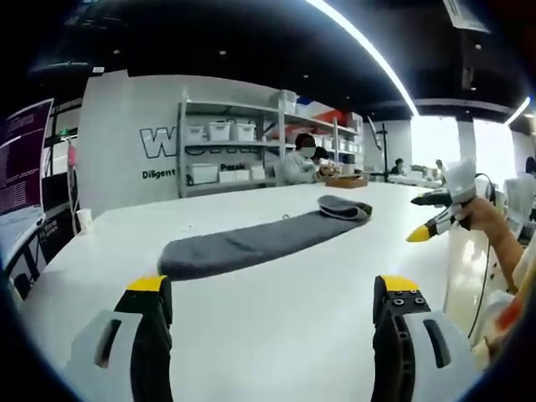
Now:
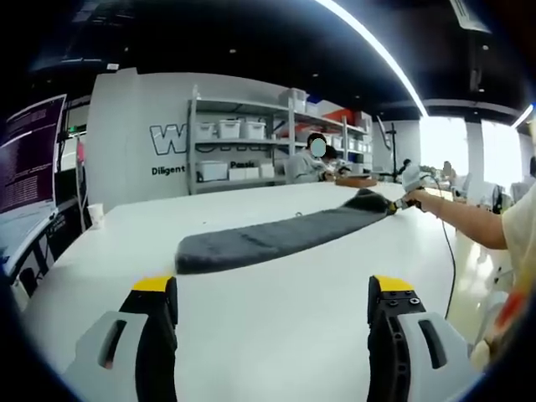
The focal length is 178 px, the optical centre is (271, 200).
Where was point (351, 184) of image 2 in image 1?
[341, 185]
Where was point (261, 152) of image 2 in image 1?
[252, 154]
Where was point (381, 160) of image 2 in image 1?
[372, 160]
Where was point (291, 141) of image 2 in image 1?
[281, 143]
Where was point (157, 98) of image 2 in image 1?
[148, 101]
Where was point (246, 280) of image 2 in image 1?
[229, 285]
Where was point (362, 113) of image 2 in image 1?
[352, 114]
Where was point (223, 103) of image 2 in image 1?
[212, 105]
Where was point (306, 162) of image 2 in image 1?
[297, 163]
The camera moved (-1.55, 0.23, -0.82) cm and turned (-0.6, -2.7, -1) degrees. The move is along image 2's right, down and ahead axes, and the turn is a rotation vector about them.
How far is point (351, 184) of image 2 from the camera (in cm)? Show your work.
In image 1: (341, 185)
Lens distortion: too large to triangulate
Depth by eye ≈ 127.9 cm
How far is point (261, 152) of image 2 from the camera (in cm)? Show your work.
In image 1: (252, 154)
Lens distortion: small
With the camera's turn undone = (252, 154) rotated by (0.6, 2.7, 1) degrees = (261, 152)
Shift in x = 261 - 261 = 0 px, too small to triangulate
Depth by eye ≈ 312.3 cm
